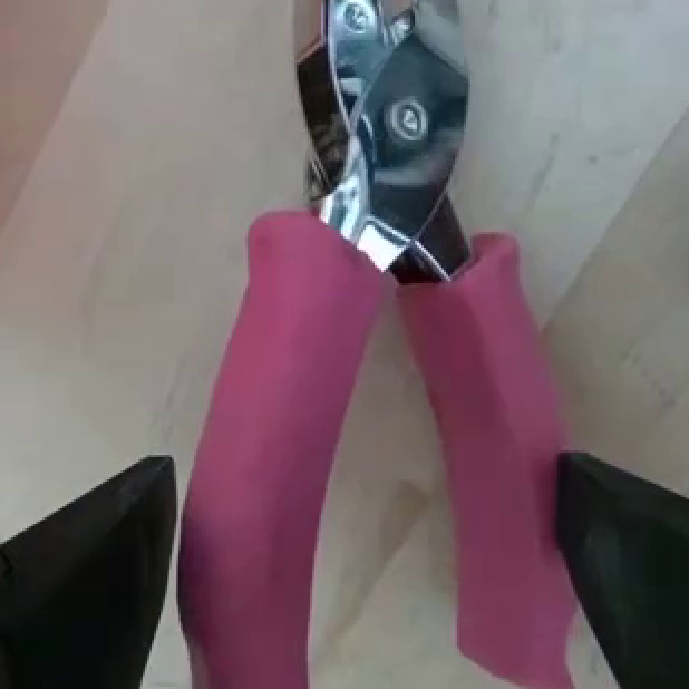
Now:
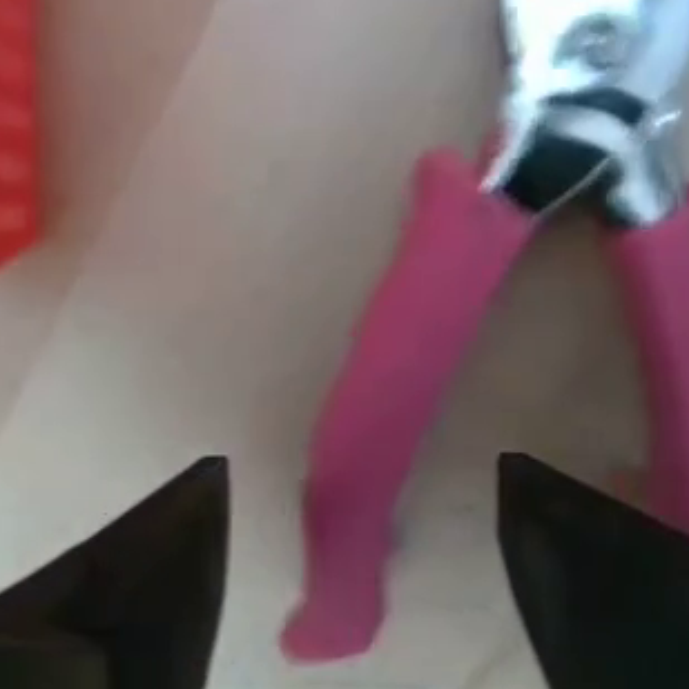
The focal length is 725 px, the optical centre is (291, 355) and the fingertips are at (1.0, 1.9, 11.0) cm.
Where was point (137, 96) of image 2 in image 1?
[5, 172]
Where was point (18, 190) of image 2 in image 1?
out of view
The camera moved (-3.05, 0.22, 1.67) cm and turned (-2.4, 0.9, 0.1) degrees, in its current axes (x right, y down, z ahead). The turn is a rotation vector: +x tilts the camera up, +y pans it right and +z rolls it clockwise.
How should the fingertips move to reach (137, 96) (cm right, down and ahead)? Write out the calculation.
Same point in image 1: (5, 172)
Lens distortion: small
With the camera's turn undone = (5, 172) rotated by (2.4, -0.9, -0.1) degrees = (-12, 139)
Shift in x = -12 - 137 = -149 px
Pixels from centre = -12 - 291 = -303 px
Depth = (focal length × move right - pixels from centre × move ahead) / shift = (725 × (-3.05) - (-303) × 1.67) / (-149) = (-2211.25 - (-506.01)) / (-149) = -1705.24 / (-149) = 11.4 cm
Right of the camera = (x - centre x) × depth / focal length = (137 - 291) × 11.4 / 725 = -2.4 cm
Down from the camera = (y - centre y) × depth / focal length = (96 - 355) × 11.4 / 725 = -4.1 cm
From the fingertips = (right, down, depth) - fingertips = (-2.4, -4.1, 11.4) - (1.0, 1.9, 11.0) = (-3.4, -6.0, 0.4) cm
Is that point where the fingertips would close? no
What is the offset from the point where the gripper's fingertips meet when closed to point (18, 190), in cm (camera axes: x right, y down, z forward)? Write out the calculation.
Same point in image 1: out of view, so can't triangulate
Depth ≈ 10.6 cm
Right of the camera = (x - centre x) × depth / focal length = (18 - 291) × 10.6 / 725 = -4.0 cm
Down from the camera = (y - centre y) × depth / focal length = (190 - 355) × 10.6 / 725 = -2.4 cm
From the fingertips = (right, down, depth) - fingertips = (-4.0, -2.4, 10.6) - (1.0, 1.9, 11.0) = (-5.0, -4.3, -0.4) cm
Is that point where the fingertips would close? no
